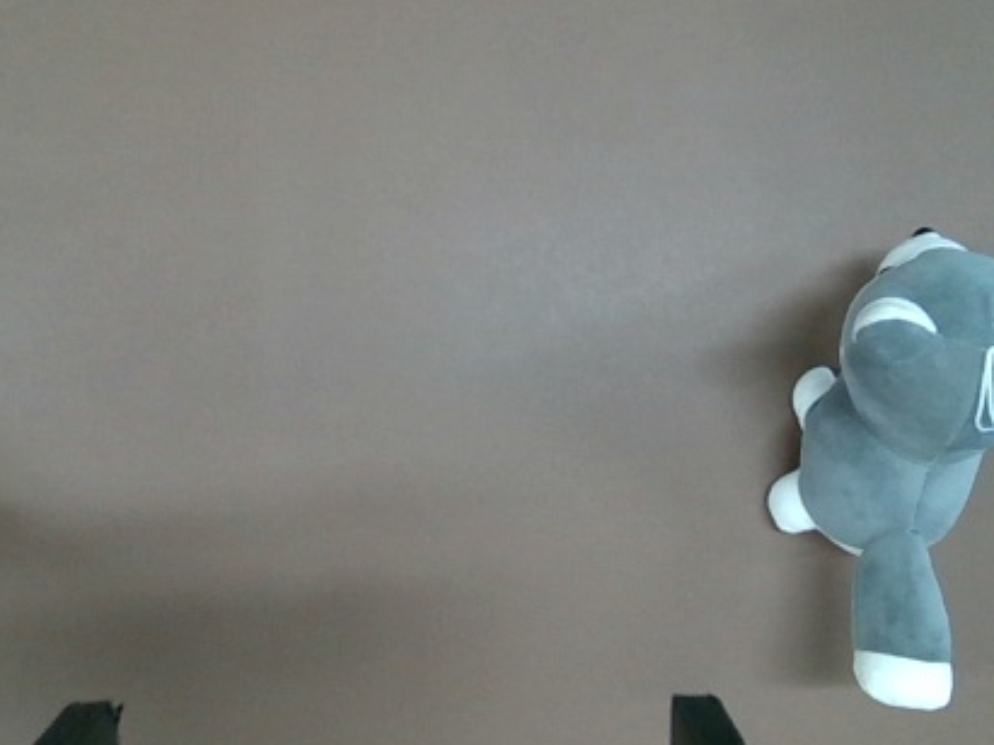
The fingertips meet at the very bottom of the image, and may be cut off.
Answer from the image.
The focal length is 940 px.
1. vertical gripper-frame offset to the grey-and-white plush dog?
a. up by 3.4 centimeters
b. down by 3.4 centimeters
a.
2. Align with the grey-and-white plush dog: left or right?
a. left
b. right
b.
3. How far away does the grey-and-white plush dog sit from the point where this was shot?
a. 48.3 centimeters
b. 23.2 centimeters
a.
